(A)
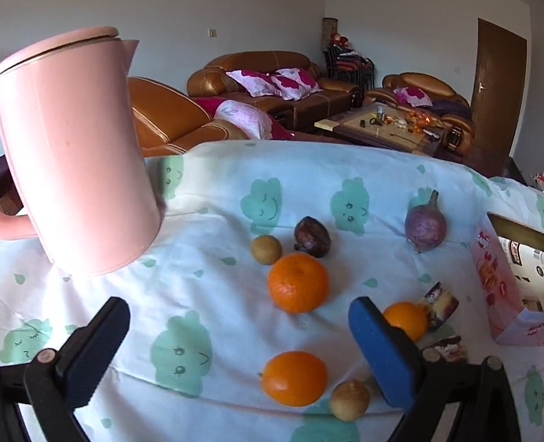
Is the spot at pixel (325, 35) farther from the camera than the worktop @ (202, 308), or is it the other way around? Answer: the spot at pixel (325, 35)
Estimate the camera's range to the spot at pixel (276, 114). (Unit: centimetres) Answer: 200.7 cm
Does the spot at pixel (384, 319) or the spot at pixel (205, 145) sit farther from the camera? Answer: the spot at pixel (205, 145)
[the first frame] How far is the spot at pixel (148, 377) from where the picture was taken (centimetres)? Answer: 14.0 cm
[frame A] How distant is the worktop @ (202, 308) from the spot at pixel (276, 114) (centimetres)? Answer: 204.0 cm
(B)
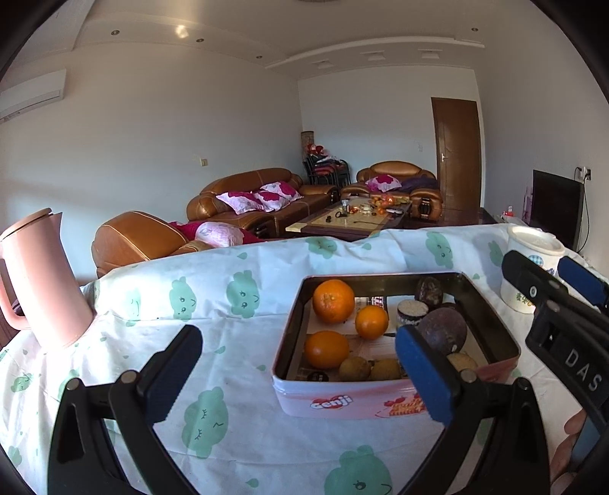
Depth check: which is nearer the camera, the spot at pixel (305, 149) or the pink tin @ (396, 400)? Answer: the pink tin @ (396, 400)
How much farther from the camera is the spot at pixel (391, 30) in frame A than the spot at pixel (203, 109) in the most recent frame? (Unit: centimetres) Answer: 69.8 cm
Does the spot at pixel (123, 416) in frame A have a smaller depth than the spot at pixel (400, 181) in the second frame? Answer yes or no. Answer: yes
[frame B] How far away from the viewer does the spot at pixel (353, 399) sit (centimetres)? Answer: 13.4 cm
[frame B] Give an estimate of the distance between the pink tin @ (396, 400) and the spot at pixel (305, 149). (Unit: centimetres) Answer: 470.0 cm
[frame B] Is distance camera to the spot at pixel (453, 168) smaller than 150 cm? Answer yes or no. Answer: no
